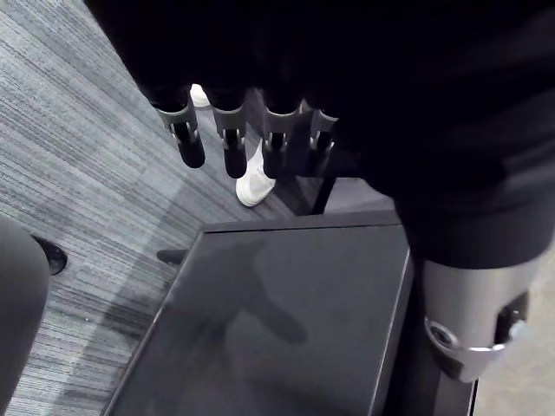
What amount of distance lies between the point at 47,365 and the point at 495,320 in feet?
2.256

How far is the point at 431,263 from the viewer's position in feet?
0.226

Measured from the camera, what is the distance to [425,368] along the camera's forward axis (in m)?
0.137

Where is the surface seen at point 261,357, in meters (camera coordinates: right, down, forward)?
(-0.020, 0.119, 0.220)

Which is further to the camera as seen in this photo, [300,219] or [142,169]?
[142,169]

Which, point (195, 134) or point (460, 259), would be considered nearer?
point (460, 259)

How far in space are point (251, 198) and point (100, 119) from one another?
38.1cm

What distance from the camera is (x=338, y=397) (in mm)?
162

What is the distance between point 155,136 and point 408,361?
2.119ft

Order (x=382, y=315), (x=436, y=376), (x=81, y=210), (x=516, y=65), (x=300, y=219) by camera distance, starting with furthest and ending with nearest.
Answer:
(x=81, y=210) → (x=300, y=219) → (x=382, y=315) → (x=436, y=376) → (x=516, y=65)

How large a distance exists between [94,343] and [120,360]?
6.7cm

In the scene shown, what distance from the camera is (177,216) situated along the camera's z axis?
2.077ft

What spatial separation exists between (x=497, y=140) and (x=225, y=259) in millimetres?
329

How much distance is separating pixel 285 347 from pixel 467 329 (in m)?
0.159

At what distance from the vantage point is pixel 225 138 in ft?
0.497

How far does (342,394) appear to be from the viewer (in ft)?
0.529

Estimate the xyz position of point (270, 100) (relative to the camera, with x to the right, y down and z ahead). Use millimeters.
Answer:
(-5, -45, 101)

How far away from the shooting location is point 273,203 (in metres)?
0.829

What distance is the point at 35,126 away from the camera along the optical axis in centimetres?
47.2

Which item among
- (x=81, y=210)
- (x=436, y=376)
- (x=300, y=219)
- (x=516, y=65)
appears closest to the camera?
(x=516, y=65)

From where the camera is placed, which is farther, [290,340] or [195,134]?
[290,340]

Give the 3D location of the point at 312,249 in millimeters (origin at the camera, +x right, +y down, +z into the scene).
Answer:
(26, 31, 241)

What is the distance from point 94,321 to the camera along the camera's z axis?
52.3cm
